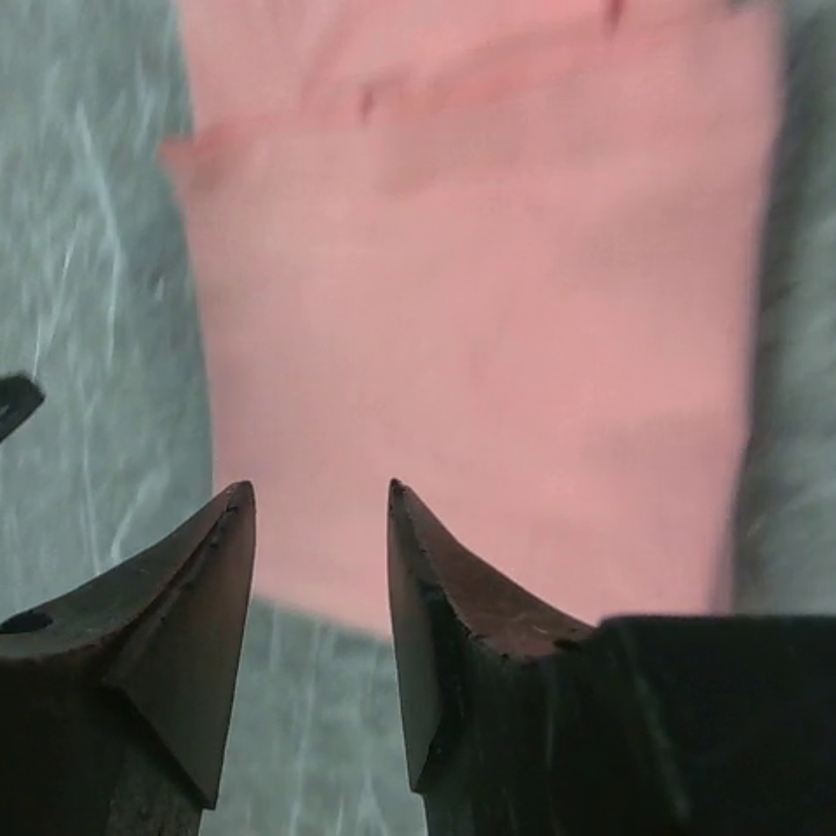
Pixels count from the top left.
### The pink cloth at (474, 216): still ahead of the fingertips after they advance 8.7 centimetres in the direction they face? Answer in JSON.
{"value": true}

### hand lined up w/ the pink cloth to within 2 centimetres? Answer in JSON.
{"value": false}

